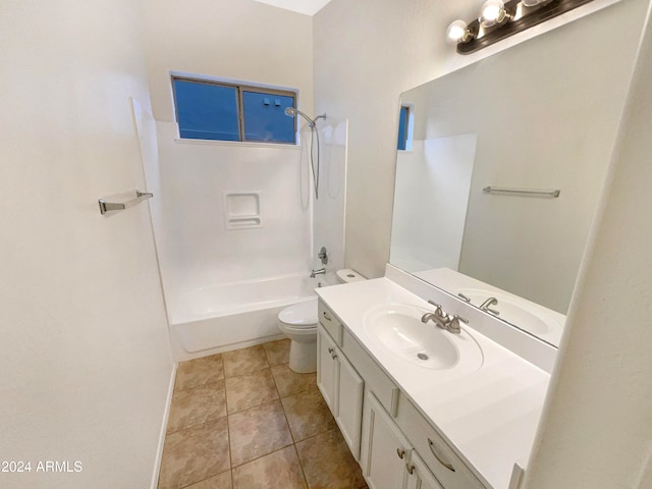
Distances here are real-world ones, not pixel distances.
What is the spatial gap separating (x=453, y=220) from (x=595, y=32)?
0.70m

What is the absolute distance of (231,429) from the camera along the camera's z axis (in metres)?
1.54

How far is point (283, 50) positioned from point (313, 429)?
2917 millimetres

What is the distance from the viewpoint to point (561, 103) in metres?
0.80

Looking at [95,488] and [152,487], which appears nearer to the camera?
[95,488]

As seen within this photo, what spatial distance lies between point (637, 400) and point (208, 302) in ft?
9.10

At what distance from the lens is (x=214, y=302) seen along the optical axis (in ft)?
8.57

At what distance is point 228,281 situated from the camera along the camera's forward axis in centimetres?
270

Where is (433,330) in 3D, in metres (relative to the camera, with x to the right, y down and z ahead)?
(0.46, 0.37, 1.12)

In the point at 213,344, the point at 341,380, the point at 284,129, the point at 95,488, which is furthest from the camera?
the point at 284,129

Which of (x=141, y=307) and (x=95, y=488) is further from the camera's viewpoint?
(x=141, y=307)

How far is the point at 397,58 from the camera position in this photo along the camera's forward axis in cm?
138

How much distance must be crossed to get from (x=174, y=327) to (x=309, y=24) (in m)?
2.79

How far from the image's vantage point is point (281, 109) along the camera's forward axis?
2.91m

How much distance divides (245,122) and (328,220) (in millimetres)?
1226

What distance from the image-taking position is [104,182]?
3.26ft

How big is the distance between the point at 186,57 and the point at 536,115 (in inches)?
94.9

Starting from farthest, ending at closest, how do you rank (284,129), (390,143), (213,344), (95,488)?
(284,129)
(213,344)
(390,143)
(95,488)

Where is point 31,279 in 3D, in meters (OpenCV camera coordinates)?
(-0.64, 0.08, 0.57)

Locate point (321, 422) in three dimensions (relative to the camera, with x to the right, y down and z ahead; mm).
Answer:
(-27, 1065, 1578)

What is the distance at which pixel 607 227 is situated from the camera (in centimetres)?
29

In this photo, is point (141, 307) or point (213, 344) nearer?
point (141, 307)

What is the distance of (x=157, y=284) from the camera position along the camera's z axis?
1.75 meters
